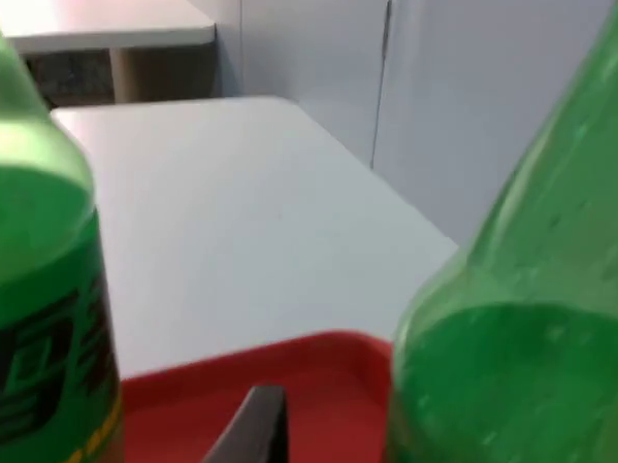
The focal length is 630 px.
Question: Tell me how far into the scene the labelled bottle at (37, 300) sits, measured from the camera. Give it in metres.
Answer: Estimated at 0.125 metres.

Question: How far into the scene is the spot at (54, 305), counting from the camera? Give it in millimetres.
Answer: Approximately 129 millimetres.

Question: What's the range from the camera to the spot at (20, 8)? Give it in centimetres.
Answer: Looks like 99.0 centimetres.

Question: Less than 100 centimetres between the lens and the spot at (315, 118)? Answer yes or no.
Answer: yes

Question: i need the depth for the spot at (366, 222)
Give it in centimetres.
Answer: Estimated at 46.7 centimetres.

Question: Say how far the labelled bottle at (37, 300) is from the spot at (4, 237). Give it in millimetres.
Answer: About 15 millimetres, straight-line.

